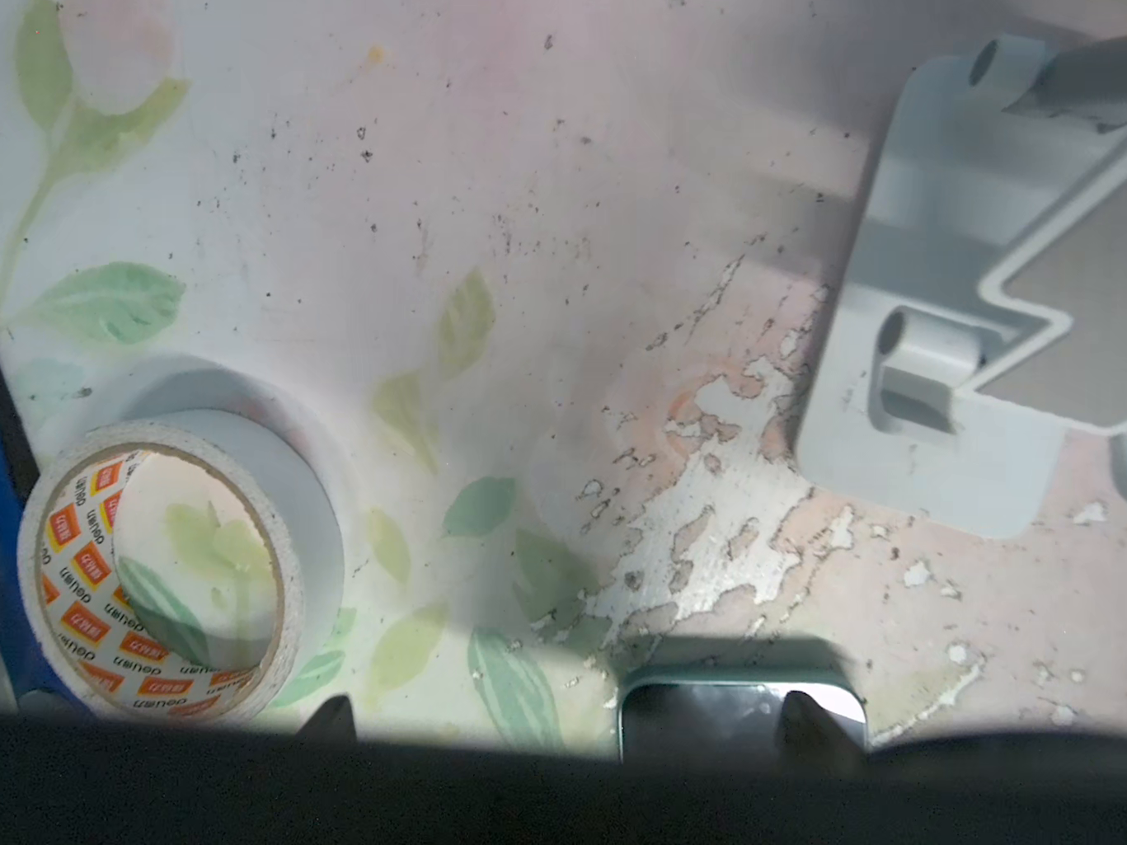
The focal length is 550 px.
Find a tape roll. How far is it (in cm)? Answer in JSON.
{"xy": [141, 664], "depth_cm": 18.4}
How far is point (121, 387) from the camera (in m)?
0.19
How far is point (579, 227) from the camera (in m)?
0.16
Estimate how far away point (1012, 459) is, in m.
0.15
